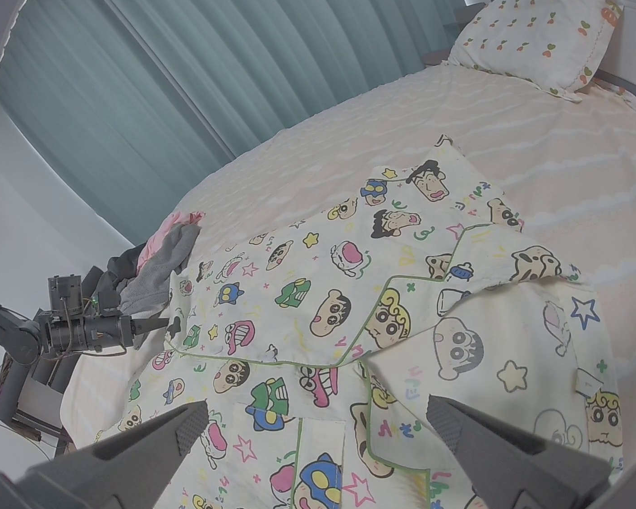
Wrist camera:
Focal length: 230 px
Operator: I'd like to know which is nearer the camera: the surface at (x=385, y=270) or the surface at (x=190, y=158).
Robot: The surface at (x=385, y=270) is closer to the camera.
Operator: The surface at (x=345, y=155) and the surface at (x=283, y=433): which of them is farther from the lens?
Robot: I think the surface at (x=345, y=155).
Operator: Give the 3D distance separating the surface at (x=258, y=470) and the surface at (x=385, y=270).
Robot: 8.7 inches
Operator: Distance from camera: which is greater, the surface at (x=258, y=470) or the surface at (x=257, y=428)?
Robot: The surface at (x=257, y=428) is more distant.
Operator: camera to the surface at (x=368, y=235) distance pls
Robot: 11.0 inches, roughly.
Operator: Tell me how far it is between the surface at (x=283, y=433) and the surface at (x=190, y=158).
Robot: Roughly 73.5 inches in a straight line.
